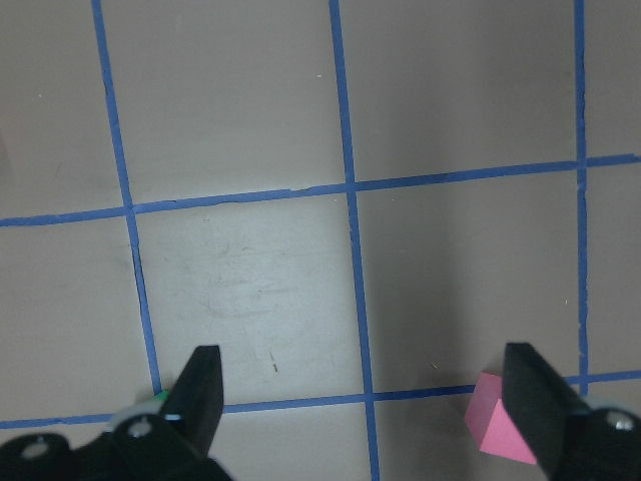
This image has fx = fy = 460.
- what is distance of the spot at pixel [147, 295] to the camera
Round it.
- 51 centimeters.
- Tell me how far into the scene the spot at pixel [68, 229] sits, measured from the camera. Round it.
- 50 centimeters.
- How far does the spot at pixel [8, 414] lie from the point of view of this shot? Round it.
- 52 centimeters.
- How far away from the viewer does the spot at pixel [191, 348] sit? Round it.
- 51 centimeters.
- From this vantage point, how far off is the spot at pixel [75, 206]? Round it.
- 50 centimeters.
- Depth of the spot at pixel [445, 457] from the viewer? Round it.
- 52 centimeters.
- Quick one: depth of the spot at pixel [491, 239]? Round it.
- 49 centimeters.
